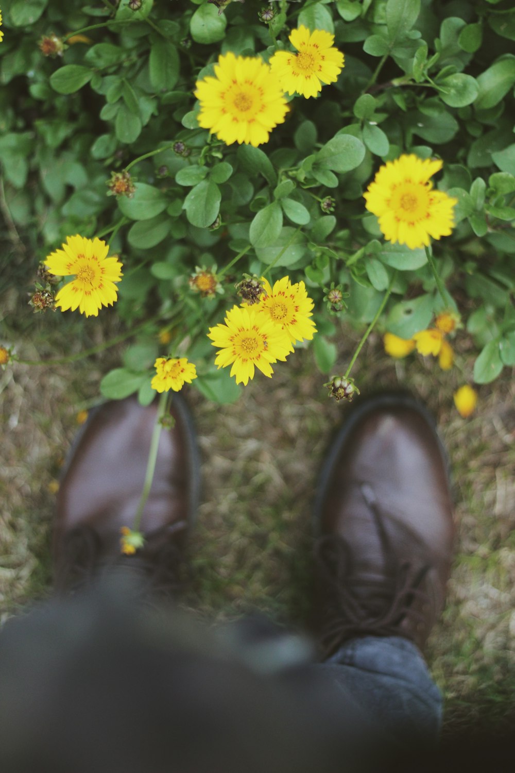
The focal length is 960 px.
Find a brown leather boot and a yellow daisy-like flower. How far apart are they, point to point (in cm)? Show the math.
Brown leather boot: pixel (383, 525), depth ≈ 77.9 cm
Yellow daisy-like flower: pixel (410, 202), depth ≈ 48.6 cm
Offset in the image plane ≈ 20.7 cm
Depth offset = 77.9 − 48.6 = 29.3 cm
Total distance = √(offset in the image plane² + depth offset²) = √(20.7² + 29.3²) = 35.9 cm
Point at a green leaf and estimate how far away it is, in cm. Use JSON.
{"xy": [143, 202], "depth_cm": 57.1}
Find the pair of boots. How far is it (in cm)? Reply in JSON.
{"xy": [350, 514], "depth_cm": 78.1}
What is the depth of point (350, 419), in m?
0.778
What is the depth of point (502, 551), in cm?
79.7
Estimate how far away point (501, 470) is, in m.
0.789
